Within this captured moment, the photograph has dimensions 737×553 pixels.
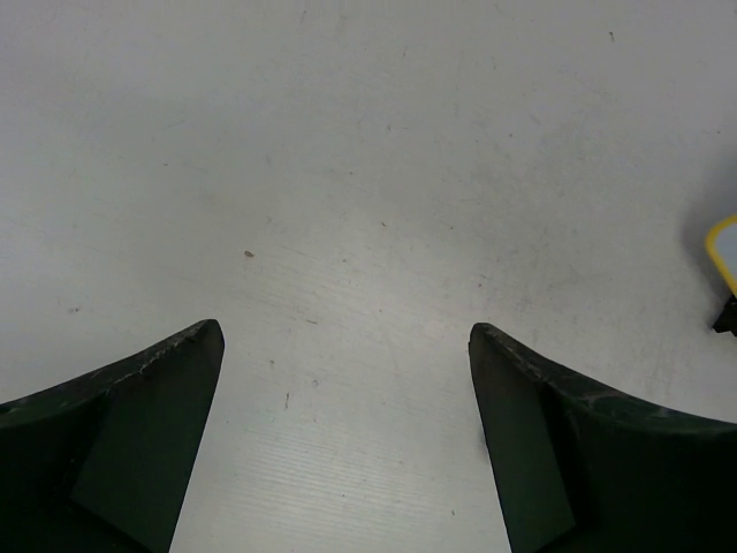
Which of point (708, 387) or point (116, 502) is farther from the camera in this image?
point (708, 387)

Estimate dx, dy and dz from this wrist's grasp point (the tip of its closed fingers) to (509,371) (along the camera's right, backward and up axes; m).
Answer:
(0.041, 0.042, -0.005)

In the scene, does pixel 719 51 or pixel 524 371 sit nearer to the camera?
pixel 524 371

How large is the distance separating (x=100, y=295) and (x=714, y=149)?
1.878 feet

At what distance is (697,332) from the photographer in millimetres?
422

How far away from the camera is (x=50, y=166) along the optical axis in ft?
0.990

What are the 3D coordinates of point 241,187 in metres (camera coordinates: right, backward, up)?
(-0.087, -0.332, 0.069)

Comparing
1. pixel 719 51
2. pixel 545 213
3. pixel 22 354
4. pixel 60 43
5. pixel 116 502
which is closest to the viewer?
pixel 116 502

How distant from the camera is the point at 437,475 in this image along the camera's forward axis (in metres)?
0.345

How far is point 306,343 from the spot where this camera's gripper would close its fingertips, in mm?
187

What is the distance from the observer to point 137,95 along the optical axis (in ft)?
1.051

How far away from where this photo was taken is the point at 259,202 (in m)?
0.334

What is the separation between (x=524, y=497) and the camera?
0.099 m

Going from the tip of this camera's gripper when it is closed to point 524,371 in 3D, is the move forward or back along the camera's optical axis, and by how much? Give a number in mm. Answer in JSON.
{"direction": "back", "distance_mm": 50}

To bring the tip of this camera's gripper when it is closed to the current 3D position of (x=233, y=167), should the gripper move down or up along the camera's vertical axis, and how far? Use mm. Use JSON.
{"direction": "up", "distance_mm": 100}

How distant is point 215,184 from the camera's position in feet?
1.074

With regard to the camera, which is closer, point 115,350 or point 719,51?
point 115,350

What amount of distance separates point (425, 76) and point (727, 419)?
42.0cm

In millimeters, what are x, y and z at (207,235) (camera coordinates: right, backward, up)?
(-109, -322, 32)

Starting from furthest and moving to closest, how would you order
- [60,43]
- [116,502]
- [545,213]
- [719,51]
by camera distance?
[719,51] → [545,213] → [60,43] → [116,502]

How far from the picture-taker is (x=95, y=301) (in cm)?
30.0

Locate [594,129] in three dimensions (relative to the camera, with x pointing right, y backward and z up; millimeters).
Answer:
(219, -418, 141)

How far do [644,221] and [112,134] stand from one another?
0.456 meters

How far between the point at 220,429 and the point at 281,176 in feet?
0.612

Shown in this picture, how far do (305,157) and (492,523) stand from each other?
0.320 meters

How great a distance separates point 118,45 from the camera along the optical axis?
32.1 cm

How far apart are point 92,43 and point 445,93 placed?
0.270 metres
